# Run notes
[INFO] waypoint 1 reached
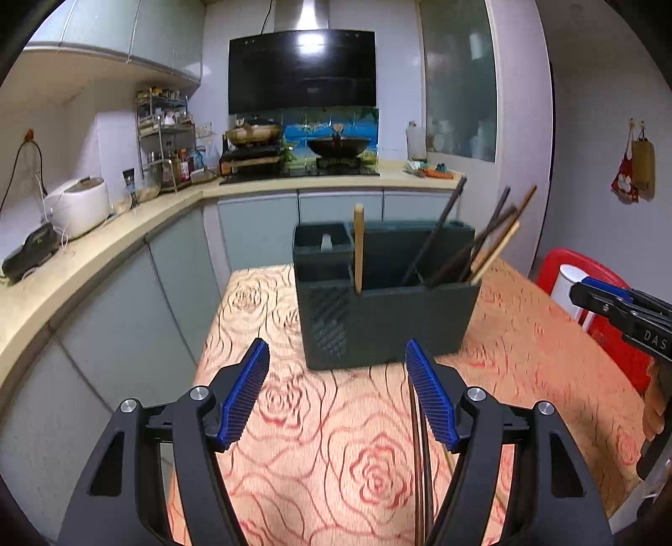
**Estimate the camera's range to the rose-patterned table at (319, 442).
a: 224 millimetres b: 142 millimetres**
a

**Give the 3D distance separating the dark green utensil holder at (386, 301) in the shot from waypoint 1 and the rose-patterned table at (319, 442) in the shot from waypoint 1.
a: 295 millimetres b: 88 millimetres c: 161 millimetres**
c

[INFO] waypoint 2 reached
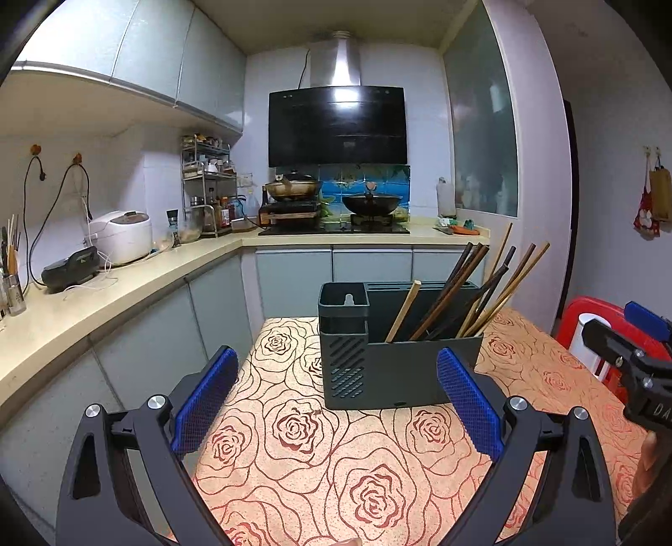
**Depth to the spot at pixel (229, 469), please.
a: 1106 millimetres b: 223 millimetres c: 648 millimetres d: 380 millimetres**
b

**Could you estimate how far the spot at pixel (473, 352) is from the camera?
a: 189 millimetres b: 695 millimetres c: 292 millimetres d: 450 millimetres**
c

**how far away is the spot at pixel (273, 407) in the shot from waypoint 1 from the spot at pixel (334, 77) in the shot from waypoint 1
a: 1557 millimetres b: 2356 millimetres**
a

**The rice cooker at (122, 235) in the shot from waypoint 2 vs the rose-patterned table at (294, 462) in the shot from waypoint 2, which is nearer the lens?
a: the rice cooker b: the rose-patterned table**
b

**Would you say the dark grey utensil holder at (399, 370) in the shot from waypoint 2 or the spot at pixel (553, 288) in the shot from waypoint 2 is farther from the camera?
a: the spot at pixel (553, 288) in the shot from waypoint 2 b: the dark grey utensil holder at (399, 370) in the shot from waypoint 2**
a

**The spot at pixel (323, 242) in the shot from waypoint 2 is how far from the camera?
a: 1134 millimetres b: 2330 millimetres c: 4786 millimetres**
a

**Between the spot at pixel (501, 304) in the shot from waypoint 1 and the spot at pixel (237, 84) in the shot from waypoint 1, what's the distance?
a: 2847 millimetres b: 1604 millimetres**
b

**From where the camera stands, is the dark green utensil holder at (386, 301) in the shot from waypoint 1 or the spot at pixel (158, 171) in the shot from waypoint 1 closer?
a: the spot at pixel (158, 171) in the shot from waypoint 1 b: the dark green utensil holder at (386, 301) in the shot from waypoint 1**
b

